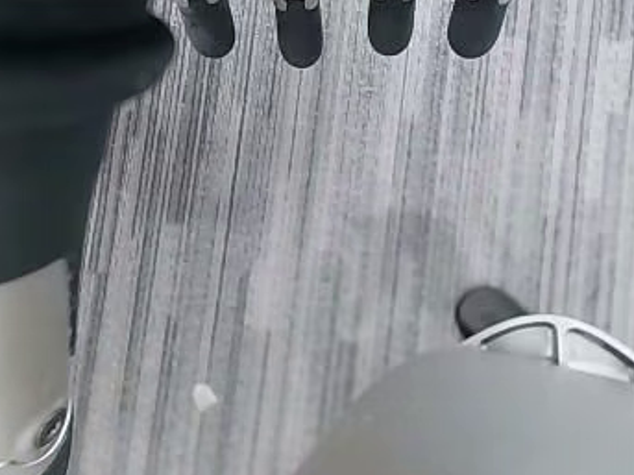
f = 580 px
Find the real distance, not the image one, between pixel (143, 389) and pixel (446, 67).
47.7 centimeters
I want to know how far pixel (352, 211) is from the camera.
62.6 centimeters
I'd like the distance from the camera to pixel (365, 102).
62.6 centimeters
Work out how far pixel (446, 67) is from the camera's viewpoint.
61.9 centimeters
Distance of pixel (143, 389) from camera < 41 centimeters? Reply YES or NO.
NO
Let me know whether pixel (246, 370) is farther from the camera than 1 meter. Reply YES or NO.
NO
